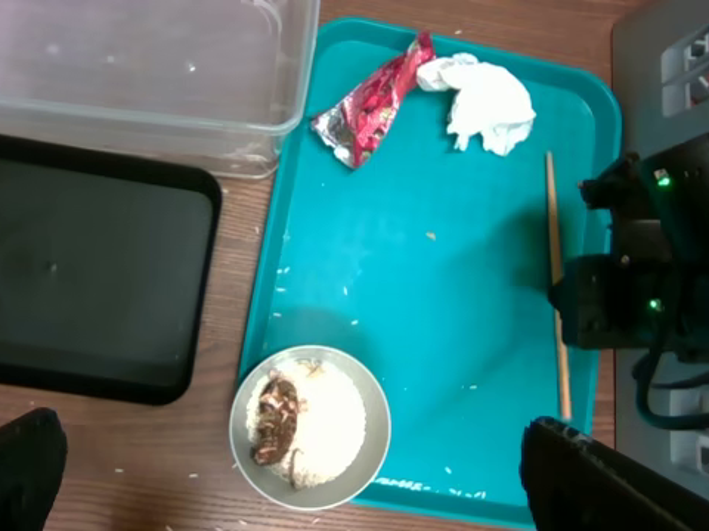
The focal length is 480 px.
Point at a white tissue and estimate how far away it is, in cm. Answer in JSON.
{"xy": [488, 101], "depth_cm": 40.5}
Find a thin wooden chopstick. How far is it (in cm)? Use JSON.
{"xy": [553, 236], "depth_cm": 43.7}
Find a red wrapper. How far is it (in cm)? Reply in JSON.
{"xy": [371, 102], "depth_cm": 41.1}
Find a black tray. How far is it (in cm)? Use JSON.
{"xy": [43, 258], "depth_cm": 39.2}
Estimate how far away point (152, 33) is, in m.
0.422
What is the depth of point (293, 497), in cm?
35.7
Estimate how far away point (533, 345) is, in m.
0.424
